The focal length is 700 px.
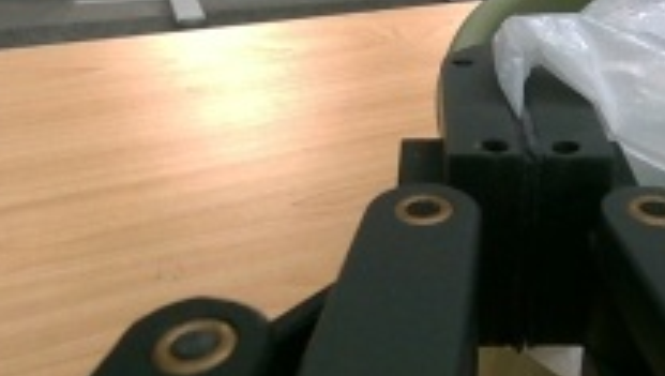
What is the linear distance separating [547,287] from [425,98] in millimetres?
441

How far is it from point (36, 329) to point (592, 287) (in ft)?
1.054

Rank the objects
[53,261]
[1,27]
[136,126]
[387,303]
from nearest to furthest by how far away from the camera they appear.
[387,303]
[53,261]
[136,126]
[1,27]

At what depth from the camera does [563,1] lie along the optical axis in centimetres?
23.2

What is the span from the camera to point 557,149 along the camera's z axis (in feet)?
0.280

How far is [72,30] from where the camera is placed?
5.517ft

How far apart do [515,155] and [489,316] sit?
0.071 ft

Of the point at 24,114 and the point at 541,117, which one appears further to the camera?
the point at 24,114

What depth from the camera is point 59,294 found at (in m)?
0.370

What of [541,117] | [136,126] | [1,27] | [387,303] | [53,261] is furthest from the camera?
[1,27]

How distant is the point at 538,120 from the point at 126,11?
179.6 centimetres

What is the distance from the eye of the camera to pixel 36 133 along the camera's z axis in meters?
0.458

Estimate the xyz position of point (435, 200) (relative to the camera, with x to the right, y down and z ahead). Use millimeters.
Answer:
(12, 1, 79)

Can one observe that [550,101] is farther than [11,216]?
No

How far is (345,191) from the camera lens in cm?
43.6

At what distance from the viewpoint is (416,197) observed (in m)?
0.080

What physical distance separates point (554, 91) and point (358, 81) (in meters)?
0.433

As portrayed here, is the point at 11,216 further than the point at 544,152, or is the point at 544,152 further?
the point at 11,216

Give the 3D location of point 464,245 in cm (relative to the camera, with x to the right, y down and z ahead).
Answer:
(1.3, 0.6, 7.0)

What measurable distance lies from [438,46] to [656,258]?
53.0cm

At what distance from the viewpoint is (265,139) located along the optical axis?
1.538 feet

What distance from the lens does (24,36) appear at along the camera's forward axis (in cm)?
163.9

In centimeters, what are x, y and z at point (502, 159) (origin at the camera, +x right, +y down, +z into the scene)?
(2.1, -0.3, 8.3)
